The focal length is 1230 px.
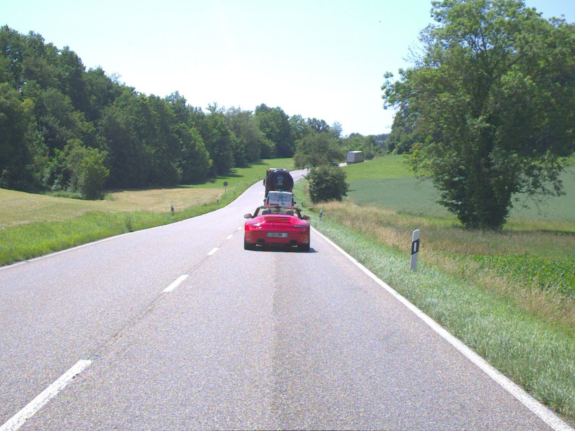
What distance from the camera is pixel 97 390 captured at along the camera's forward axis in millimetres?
9611

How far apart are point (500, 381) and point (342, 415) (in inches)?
89.1

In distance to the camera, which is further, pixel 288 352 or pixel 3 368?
pixel 288 352

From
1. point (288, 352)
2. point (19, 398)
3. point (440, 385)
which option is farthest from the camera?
point (288, 352)

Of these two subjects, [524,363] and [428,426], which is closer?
[428,426]

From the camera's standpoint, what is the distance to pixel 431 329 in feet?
47.5

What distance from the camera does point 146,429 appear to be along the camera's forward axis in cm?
809

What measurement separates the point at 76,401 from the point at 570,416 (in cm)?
358

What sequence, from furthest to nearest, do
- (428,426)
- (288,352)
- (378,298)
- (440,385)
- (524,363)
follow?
(378,298), (288,352), (524,363), (440,385), (428,426)

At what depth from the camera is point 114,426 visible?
8127mm

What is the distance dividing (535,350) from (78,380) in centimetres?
432

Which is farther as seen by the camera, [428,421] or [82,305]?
[82,305]

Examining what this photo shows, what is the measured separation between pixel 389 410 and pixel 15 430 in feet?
8.68

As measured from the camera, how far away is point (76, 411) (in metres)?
8.61

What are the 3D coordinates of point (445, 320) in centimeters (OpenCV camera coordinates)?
(198, 131, 1542)

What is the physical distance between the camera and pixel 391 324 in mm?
14958

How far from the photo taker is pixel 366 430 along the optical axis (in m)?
8.19

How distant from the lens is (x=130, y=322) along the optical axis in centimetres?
1465

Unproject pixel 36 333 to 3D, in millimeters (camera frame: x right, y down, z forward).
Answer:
(-2709, 1268, 13290)

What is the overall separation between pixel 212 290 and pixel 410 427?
37.6 ft

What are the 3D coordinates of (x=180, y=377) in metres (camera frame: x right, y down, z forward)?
(-0.90, 1.35, 10.36)

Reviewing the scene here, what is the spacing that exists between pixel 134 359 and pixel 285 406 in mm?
2899

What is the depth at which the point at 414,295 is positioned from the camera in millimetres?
19365
